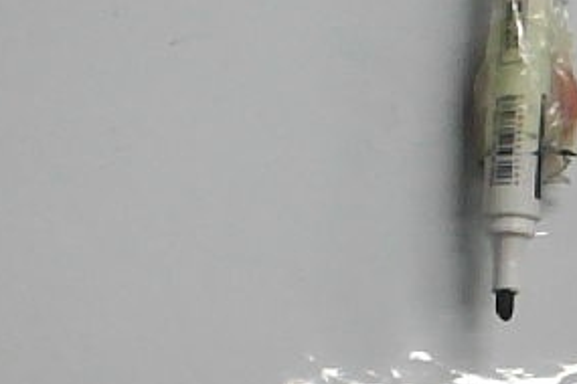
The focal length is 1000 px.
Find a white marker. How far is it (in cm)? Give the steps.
Pixel: (517, 65)
Endpoints: (490, 81), (550, 84)
Size in the image = sqrt((550 - 490)^2 + (84 - 81)^2) = 60 px
True size ≈ 1.5 cm
Depth = focal length * true size / size in the image = 1000 * 1.5 / 60 = 25.0 cm
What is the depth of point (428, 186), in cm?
27.7
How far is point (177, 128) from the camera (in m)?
0.28
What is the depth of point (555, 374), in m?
0.27
